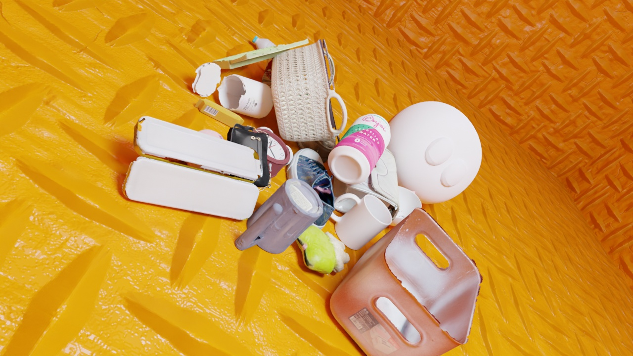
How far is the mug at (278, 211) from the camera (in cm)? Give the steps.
Endpoints: (240, 250), (307, 184)
Real size ≈ 15.2 cm
Size in the image = √((307 − 240)² + (250 − 184)²) = 94 px
Focal length ≈ 450 px
Depth = focal length × real size ÷ size in the image = 450 × 15.2 ÷ 94 = 72.8 cm
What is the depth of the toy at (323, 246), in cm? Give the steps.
Endpoints: (299, 235), (343, 269)
Real size ≈ 9.8 cm
Size in the image = √((343 − 299)² + (269 − 235)²) = 56 px
Depth = focal length × real size ÷ size in the image = 450 × 9.8 ÷ 56 = 78.8 cm
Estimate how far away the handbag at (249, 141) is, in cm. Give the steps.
Endpoints: (233, 126), (268, 184)
Real size ≈ 11.9 cm
Size in the image = √((268 − 233)² + (184 − 126)²) = 68 px
Depth = focal length × real size ÷ size in the image = 450 × 11.9 ÷ 68 = 78.8 cm
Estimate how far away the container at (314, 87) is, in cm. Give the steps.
Endpoints: (303, 46), (332, 147)
Real size ≈ 22.9 cm
Size in the image = √((332 − 303)² + (147 − 46)²) = 105 px
Depth = focal length × real size ÷ size in the image = 450 × 22.9 ÷ 105 = 98.1 cm
